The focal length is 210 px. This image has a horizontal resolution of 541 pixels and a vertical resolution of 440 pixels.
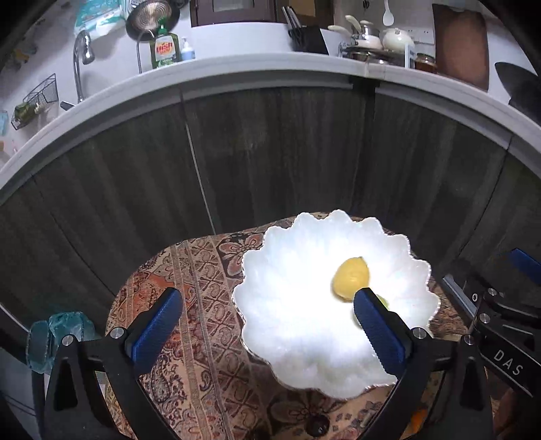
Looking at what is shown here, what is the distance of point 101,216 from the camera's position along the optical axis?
14.38 inches

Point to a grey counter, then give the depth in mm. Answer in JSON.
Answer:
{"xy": [270, 72], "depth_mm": 326}

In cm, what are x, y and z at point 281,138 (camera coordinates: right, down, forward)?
(3.0, -20.3, 43.4)

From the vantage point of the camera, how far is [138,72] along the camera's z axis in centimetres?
51.5

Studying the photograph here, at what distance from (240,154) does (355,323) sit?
1.264 ft

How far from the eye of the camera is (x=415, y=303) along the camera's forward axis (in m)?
0.236

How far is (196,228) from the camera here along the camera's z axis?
1.646ft

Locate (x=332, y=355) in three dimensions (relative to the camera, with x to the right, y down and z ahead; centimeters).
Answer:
(8.5, 16.6, 22.8)

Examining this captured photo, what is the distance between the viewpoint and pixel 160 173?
37.8cm

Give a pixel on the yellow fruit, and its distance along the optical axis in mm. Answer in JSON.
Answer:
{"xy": [350, 277], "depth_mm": 262}

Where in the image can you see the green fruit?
(383,301)

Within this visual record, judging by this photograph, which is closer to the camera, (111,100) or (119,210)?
(111,100)

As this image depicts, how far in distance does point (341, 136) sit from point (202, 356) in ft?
1.840

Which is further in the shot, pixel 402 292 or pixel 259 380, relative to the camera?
pixel 402 292

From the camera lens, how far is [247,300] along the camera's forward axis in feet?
0.831

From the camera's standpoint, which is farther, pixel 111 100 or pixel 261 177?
pixel 261 177

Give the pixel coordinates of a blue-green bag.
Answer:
(61, 334)

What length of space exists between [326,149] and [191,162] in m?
0.330

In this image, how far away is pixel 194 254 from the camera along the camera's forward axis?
0.382 m

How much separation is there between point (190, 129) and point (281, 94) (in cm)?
19.9

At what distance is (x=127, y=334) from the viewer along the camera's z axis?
0.061 meters
